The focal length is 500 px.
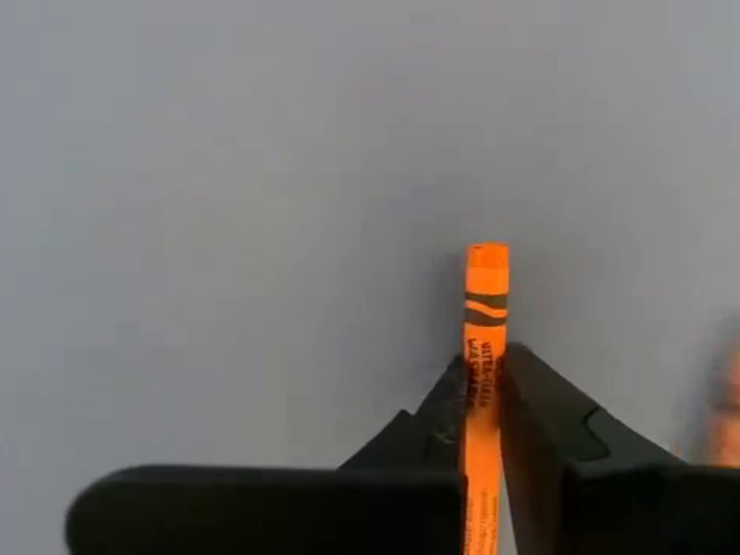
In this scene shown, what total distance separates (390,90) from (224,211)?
4.5cm

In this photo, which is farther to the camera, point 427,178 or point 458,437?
point 427,178

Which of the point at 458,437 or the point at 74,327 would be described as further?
the point at 74,327

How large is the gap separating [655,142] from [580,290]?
0.039m

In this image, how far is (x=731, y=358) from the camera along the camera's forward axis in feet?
0.396

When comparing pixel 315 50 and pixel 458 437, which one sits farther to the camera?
pixel 315 50

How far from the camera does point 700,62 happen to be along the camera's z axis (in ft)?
0.354

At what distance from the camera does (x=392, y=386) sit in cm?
12.1

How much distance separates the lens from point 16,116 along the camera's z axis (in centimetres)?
11.0

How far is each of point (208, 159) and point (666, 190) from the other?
10.6 cm

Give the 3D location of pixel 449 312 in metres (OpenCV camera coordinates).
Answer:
(0.019, 0.008, 0.118)

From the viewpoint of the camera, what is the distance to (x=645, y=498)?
3.3 centimetres

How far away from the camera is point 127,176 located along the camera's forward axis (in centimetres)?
11.2

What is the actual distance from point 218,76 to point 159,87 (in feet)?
0.041

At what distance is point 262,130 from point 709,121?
103 mm

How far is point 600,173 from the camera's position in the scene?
0.112 m

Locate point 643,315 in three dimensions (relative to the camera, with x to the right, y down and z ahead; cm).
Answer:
(6.8, 0.9, 11.8)

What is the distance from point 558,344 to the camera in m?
0.119

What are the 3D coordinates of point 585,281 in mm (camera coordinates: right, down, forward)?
(52, 1, 117)

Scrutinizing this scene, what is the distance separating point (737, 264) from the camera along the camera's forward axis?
0.381ft

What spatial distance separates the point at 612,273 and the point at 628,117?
3.7 centimetres
